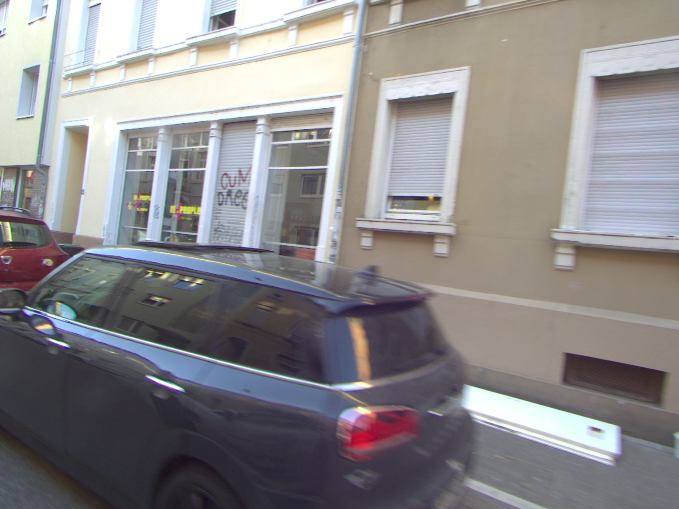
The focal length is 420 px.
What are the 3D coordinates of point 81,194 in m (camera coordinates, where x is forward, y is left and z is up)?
(11.85, 7.12, 1.59)

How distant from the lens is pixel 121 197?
10060 millimetres

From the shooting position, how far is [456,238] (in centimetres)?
532

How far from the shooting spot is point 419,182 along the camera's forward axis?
19.2 feet

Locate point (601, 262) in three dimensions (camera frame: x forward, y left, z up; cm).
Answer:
(439, -280, -8)

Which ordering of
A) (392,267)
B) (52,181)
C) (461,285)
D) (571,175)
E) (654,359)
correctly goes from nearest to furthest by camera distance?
(654,359), (571,175), (461,285), (392,267), (52,181)

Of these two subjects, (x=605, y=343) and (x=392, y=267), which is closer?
(x=605, y=343)

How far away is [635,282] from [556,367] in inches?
45.5

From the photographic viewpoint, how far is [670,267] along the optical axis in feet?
13.3

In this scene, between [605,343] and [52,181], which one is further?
[52,181]

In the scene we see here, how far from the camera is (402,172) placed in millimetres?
6007

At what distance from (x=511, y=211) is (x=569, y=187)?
657 millimetres

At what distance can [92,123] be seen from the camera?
10.6 m

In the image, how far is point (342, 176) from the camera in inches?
244

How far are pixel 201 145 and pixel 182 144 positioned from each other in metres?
1.13

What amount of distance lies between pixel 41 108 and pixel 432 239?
1194 cm

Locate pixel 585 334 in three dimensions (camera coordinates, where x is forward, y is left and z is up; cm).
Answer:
(435, -261, -82)

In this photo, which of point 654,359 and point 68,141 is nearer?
point 654,359

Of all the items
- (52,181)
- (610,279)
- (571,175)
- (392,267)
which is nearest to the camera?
(610,279)

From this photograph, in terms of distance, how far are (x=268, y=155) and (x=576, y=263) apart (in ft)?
17.1

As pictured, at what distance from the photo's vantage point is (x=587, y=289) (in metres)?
4.44

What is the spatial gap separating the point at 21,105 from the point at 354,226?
12.3 meters

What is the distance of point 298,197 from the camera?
13.1m
